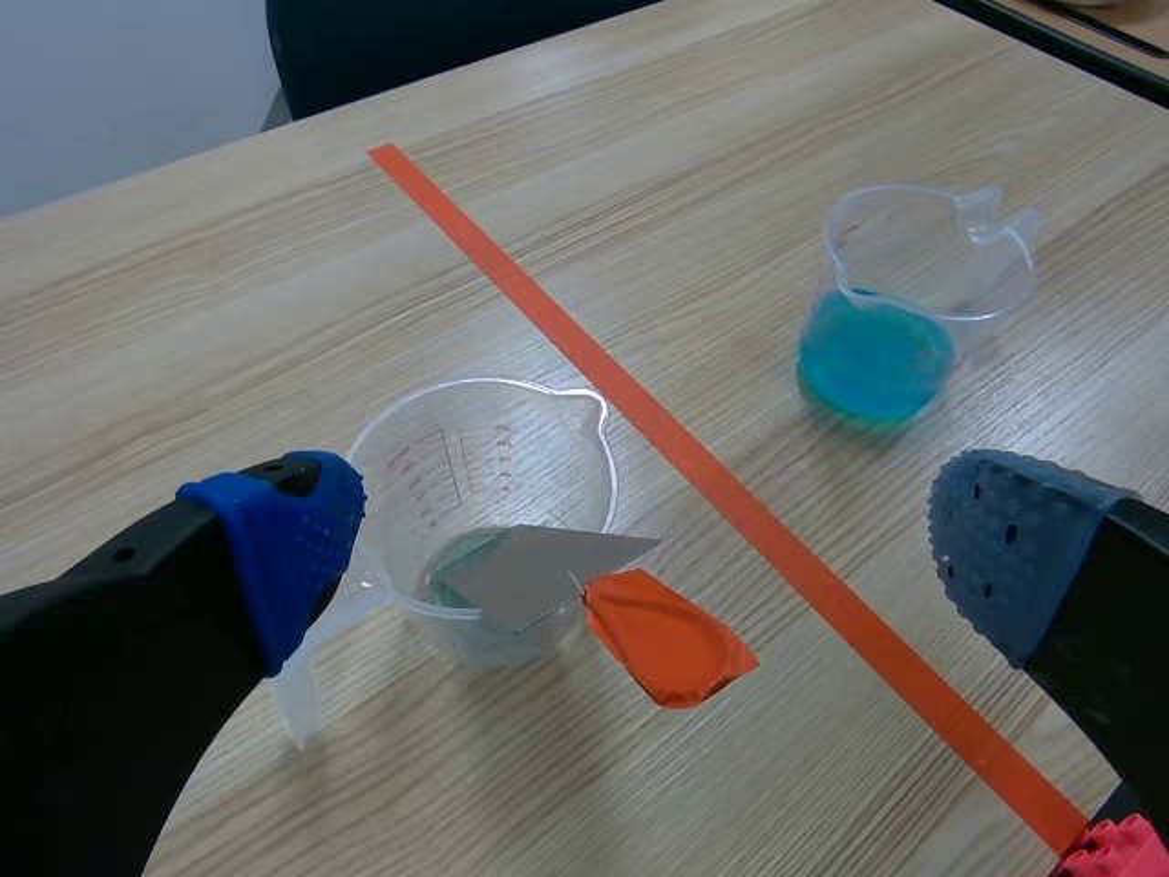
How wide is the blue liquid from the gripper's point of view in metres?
0.071
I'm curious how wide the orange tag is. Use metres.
0.018
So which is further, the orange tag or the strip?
strip
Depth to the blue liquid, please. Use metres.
0.339
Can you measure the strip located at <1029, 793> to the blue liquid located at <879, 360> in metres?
0.189
